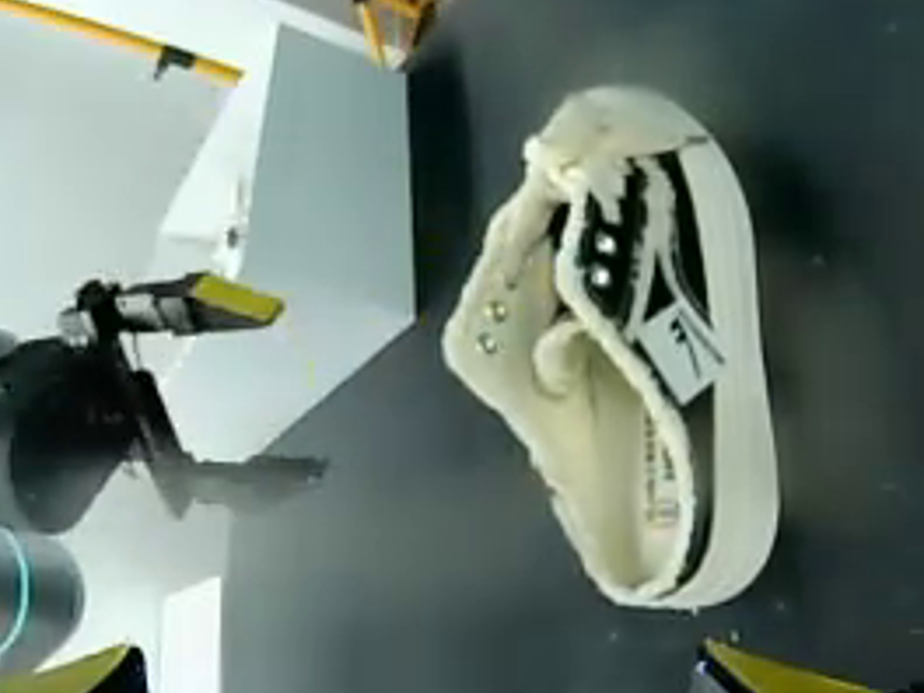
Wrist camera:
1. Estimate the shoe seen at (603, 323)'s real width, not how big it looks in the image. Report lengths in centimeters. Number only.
12.9
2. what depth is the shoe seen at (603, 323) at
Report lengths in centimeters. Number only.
25.8
